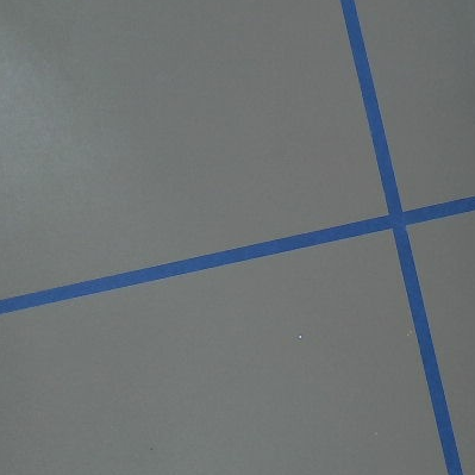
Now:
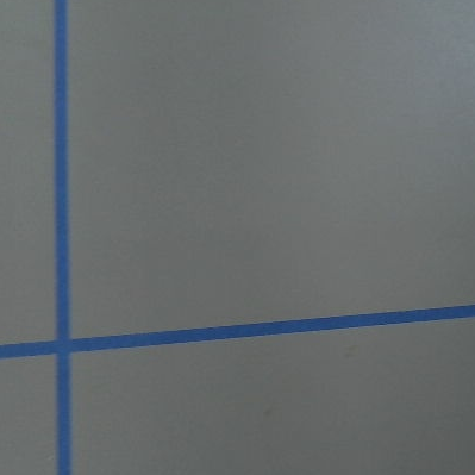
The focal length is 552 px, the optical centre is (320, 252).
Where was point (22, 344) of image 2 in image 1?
[350, 226]
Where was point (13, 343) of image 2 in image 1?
[341, 225]
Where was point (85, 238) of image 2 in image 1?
[392, 107]
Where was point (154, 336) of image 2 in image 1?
out of view
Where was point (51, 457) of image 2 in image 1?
[401, 336]
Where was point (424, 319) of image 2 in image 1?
out of view
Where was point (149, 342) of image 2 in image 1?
out of view
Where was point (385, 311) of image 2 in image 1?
out of view
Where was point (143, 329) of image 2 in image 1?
[470, 193]
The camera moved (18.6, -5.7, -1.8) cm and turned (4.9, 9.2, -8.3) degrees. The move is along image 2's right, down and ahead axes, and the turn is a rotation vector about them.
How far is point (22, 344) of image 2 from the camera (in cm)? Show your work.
Same point in image 1: (350, 226)
Lens distortion: small
Without the rotation = (350, 226) rotated by (-4.9, -9.2, 8.3) degrees = (261, 271)
Disparity in x = 261 - 22 = 239 px
Pixels from centre = 261 - 320 = -59 px
Depth = (focal length · move right - pixels from centre · move ahead) / disparity = (552 · 18.6 - (-59) · (-1.8)) / 239 = (10267.2 - 106.2) / 239 = 10161 / 239 = 42.5 cm
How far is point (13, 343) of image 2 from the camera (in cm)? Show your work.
Same point in image 1: (341, 225)
Lens distortion: small
Without the rotation = (341, 225) rotated by (-4.9, -9.2, 8.3) degrees = (253, 269)
Disparity in x = 253 - 13 = 240 px
Pixels from centre = 253 - 320 = -67 px
Depth = (focal length · move right - pixels from centre · move ahead) / disparity = (552 · 18.6 - (-67) · (-1.8)) / 240 = (10267.2 - 120.6) / 240 = 10146.6 / 240 = 42.3 cm
